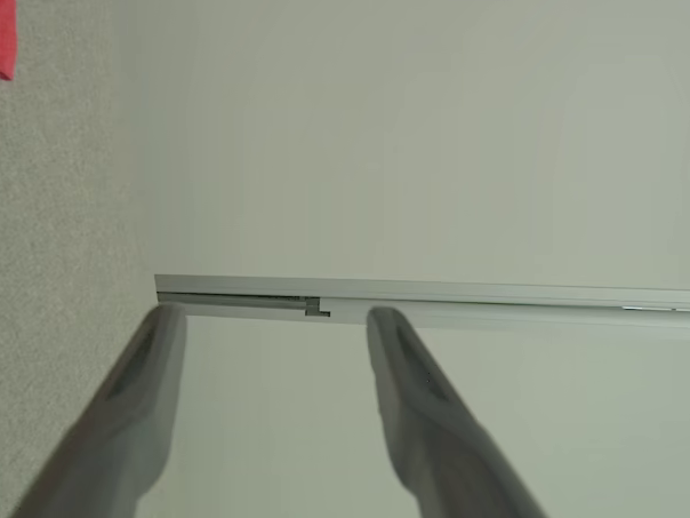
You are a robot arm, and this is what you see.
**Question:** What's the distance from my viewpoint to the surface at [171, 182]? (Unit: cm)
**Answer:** 70.2 centimeters

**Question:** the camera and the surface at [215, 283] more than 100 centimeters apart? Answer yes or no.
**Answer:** no

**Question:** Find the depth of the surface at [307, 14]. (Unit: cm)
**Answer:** 63.2 centimeters

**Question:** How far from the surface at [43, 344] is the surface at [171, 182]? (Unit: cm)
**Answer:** 49.4 centimeters

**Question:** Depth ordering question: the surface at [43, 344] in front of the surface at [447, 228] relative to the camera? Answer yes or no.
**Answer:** yes

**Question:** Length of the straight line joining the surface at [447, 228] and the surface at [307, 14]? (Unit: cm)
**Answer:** 30.8 centimeters

